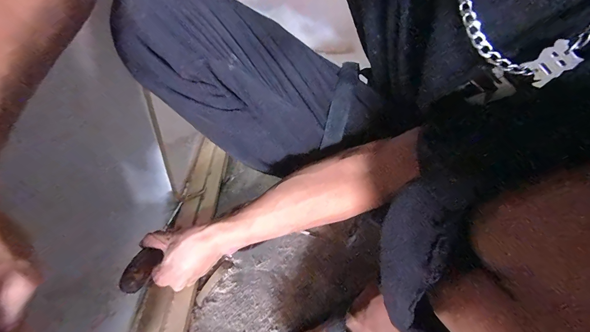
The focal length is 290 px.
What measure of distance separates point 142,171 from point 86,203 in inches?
3.75

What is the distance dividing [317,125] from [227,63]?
0.418 ft

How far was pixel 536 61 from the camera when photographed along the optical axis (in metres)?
0.131

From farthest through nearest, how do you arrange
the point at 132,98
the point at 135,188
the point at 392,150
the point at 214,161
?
the point at 214,161 → the point at 135,188 → the point at 132,98 → the point at 392,150

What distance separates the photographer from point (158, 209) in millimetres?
534

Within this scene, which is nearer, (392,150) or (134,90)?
(392,150)

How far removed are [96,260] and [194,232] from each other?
0.231 meters

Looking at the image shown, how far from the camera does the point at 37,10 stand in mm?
192

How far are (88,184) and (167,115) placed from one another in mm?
237

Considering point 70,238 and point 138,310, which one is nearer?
point 138,310

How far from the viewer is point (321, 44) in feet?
4.612

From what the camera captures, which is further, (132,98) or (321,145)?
(132,98)

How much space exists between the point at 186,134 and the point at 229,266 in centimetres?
36.0

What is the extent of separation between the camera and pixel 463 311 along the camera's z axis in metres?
0.145

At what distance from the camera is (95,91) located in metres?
0.421

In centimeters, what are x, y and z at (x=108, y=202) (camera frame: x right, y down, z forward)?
(-31.7, 6.2, 49.2)

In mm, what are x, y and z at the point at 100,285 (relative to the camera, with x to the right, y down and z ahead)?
(-316, 194, 472)

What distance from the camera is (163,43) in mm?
287

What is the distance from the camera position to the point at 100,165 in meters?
0.471

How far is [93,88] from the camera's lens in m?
0.417

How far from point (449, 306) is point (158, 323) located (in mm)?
367

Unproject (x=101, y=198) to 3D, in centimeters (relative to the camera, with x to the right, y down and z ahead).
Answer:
(-32.3, 5.4, 48.4)

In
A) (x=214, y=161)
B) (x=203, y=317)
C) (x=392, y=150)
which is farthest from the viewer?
(x=214, y=161)
